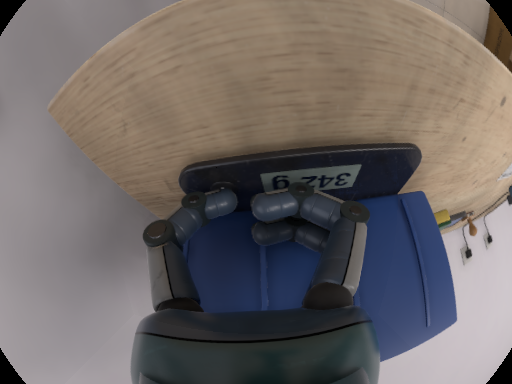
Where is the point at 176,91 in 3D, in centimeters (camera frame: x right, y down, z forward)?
(-3.8, -4.9, 7.2)

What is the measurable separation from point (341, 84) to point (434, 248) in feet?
0.457

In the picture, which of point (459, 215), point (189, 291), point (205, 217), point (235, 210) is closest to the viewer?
point (189, 291)

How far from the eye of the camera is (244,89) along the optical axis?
0.244 feet

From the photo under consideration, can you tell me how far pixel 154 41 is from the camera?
0.048 meters

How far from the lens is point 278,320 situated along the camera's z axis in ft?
0.120

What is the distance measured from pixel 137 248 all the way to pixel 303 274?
287mm

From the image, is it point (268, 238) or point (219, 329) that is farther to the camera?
point (268, 238)

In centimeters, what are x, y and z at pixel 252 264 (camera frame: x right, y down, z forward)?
(-0.2, 4.8, 11.4)

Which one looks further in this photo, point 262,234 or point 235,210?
point 235,210

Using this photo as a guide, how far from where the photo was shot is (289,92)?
0.076 meters

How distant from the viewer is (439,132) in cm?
8.1

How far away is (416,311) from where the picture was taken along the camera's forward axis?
0.069 metres

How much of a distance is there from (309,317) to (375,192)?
12.0 centimetres

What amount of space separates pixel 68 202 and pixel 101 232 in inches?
2.70

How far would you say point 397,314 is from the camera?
0.073 m

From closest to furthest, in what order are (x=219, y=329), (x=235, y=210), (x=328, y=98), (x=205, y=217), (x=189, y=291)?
(x=219, y=329)
(x=189, y=291)
(x=328, y=98)
(x=205, y=217)
(x=235, y=210)

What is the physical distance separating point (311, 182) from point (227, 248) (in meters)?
0.073

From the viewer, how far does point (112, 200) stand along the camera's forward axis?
8.59 inches

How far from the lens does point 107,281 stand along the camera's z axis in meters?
0.177

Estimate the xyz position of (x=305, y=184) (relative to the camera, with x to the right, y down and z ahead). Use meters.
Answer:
(0.025, -0.004, 0.090)

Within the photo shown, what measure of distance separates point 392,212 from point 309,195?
8.8cm
